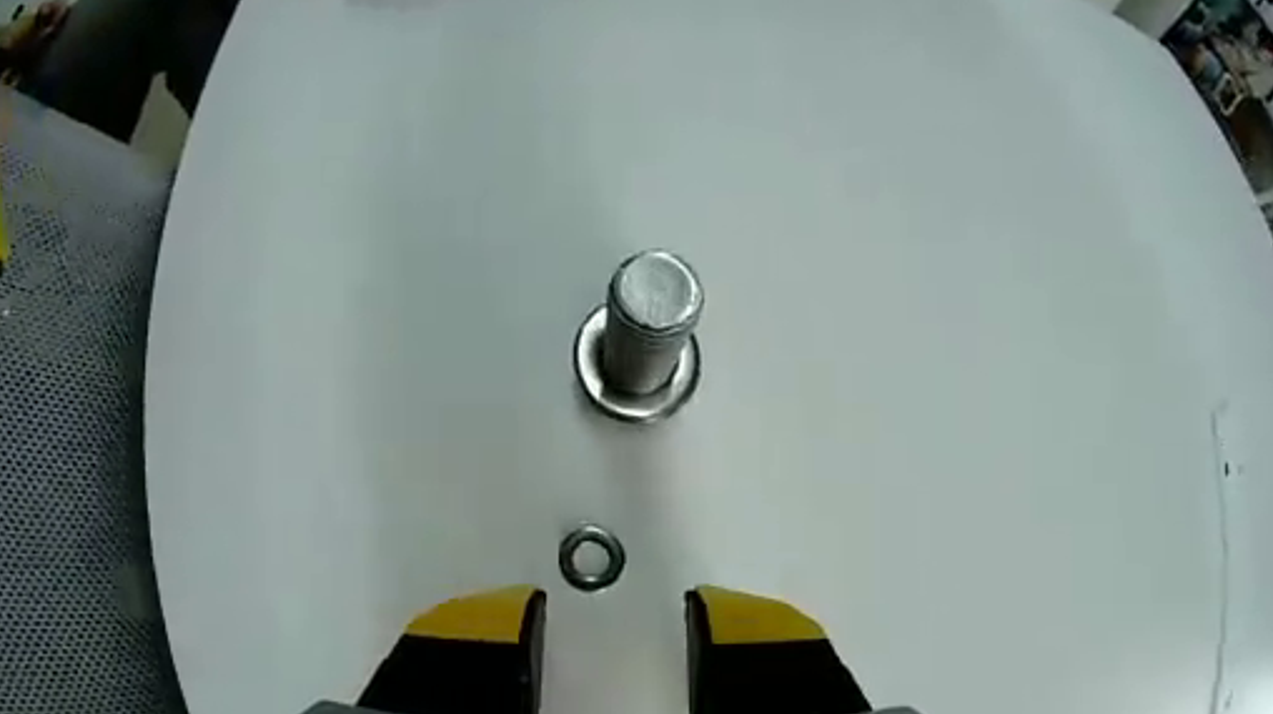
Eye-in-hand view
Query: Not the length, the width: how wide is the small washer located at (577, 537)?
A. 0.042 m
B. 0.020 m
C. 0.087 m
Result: B
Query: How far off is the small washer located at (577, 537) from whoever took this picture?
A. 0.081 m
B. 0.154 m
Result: B
